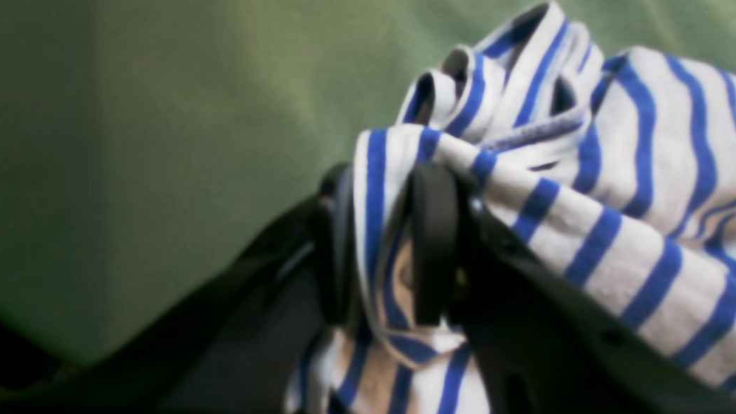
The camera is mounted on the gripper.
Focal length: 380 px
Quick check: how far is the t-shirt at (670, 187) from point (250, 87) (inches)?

6.3 inches.

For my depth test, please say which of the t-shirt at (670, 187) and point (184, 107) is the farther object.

Point (184, 107).

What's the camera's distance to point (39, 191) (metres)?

0.156 metres.

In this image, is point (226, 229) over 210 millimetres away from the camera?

No.

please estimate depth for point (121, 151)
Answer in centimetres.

15.8 centimetres.

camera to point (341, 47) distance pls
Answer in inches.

6.6 inches.

